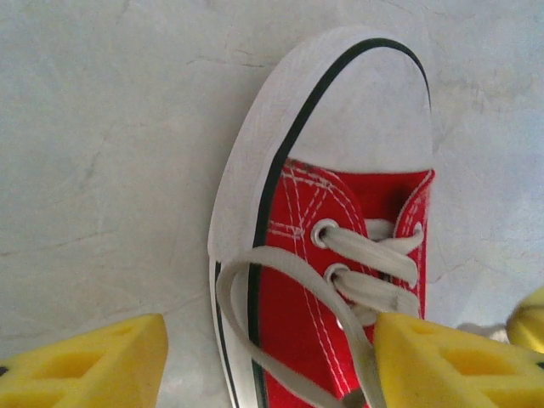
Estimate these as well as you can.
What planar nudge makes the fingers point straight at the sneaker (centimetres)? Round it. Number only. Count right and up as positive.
[+2, +4]
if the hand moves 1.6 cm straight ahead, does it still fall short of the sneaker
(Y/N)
Y
